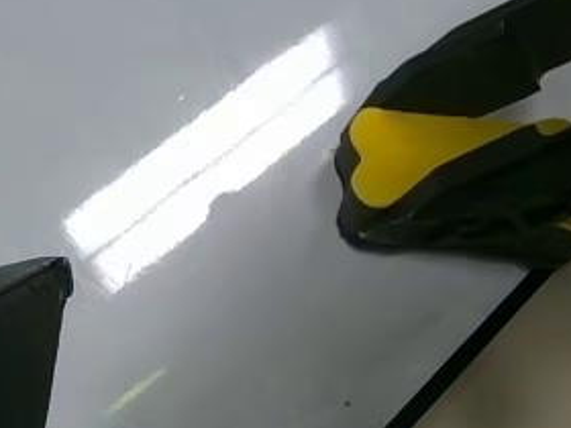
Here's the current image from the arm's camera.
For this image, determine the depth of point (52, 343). 9.8 centimeters.
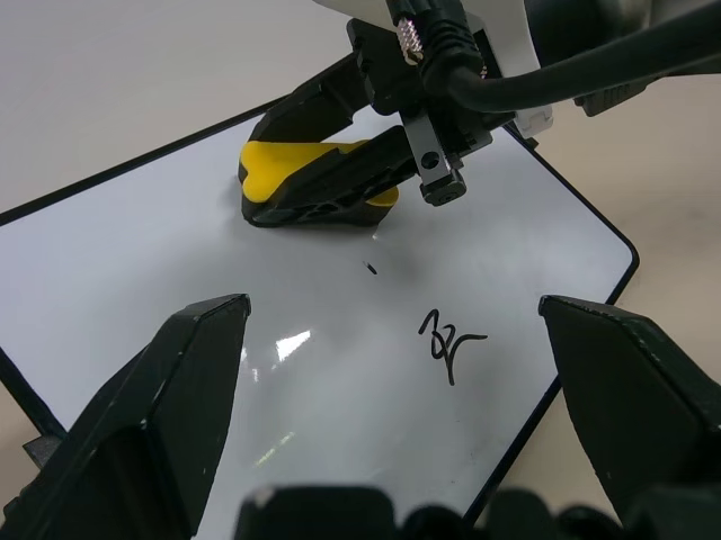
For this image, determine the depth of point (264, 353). 16.0 centimeters.
